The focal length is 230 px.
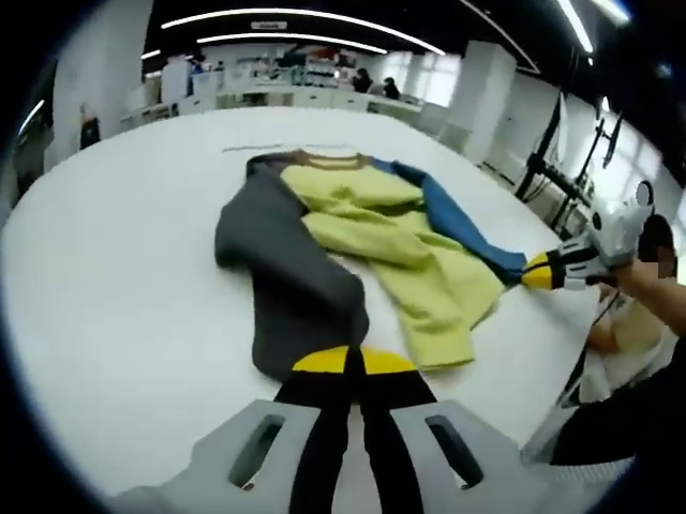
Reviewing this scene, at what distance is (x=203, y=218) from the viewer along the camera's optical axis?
0.709 ft

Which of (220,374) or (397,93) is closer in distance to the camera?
(220,374)

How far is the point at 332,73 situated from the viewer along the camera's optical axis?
4.111 meters

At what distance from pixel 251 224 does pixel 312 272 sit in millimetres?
78

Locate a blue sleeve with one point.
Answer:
[460, 230]

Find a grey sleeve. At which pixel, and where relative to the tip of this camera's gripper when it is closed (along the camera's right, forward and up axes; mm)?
(291,277), offset (-41, 32, 32)

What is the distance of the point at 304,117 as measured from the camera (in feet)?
2.217

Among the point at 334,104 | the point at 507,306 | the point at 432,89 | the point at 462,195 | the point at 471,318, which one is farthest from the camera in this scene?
the point at 432,89

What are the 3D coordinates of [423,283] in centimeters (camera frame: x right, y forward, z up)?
(6.3, 19.2, -2.7)

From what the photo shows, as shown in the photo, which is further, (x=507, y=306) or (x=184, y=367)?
(x=507, y=306)

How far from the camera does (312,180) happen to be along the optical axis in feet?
0.930

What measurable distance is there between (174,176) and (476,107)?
4417 mm

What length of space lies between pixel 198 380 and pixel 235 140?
47.9 cm

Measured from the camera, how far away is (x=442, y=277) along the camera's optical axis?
0.187 metres

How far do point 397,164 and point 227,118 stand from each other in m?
0.619

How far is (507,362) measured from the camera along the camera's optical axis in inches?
6.06

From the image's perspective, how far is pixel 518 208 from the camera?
457 mm

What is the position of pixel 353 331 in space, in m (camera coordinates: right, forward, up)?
(0.001, 0.139, -0.050)

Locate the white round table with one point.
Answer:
(107, 277)

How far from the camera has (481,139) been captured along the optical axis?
11.024 feet
